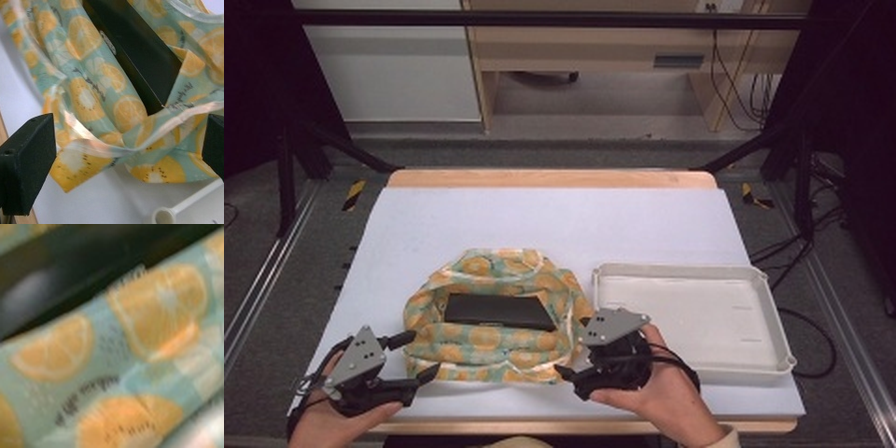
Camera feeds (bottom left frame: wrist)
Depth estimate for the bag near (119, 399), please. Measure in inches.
About 6.6 inches

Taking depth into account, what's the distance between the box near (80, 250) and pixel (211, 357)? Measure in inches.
About 3.2 inches

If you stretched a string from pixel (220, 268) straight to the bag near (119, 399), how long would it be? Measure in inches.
About 3.7 inches

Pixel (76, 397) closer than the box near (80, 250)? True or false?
True

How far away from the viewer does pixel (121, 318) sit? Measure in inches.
About 7.0 inches

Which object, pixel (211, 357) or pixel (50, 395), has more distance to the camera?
Pixel (211, 357)

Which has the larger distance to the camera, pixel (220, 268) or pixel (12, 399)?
Pixel (220, 268)

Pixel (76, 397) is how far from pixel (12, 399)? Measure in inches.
About 1.0 inches

